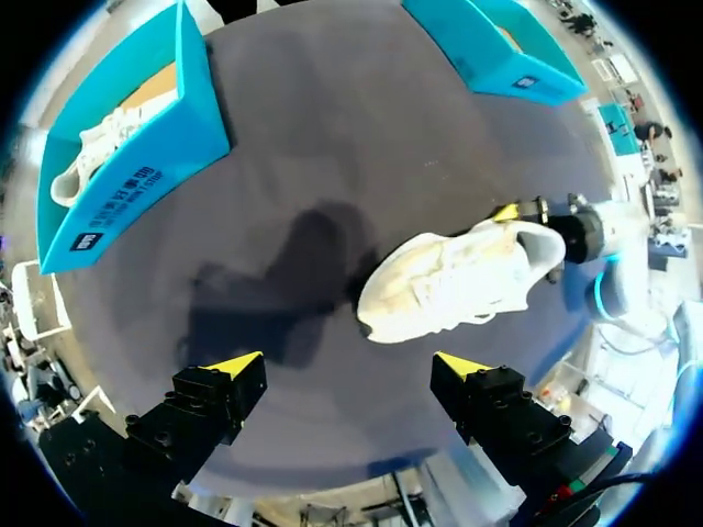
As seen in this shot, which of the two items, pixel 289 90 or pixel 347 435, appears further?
pixel 347 435

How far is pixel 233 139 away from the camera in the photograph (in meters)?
0.25

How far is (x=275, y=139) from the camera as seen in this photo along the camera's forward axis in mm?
257

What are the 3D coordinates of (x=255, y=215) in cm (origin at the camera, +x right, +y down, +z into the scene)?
(-11.7, -6.6, 26.7)

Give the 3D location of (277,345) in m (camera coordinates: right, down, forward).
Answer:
(-0.097, 0.102, 0.289)

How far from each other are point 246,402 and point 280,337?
0.21 meters

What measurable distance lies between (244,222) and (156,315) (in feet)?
0.69

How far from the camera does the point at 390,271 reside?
0.830ft

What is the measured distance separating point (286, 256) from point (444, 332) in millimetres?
248

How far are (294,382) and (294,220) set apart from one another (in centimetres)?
22.4

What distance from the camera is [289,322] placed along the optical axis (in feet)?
0.94

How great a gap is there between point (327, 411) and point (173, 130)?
0.41 meters

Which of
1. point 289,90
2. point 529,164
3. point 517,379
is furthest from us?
point 529,164

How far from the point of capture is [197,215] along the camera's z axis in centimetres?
25.5

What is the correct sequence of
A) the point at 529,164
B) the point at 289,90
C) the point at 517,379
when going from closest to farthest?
the point at 517,379
the point at 289,90
the point at 529,164

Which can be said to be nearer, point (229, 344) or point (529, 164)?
point (229, 344)

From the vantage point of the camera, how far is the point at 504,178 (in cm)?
30.4

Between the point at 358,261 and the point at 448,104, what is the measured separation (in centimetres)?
29.4

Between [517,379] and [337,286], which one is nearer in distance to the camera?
[517,379]

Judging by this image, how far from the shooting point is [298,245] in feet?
0.91

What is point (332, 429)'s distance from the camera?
0.32 metres

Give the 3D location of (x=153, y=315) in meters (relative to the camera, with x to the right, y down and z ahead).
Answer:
(-0.306, 0.073, 0.260)

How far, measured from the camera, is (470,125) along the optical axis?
0.941ft
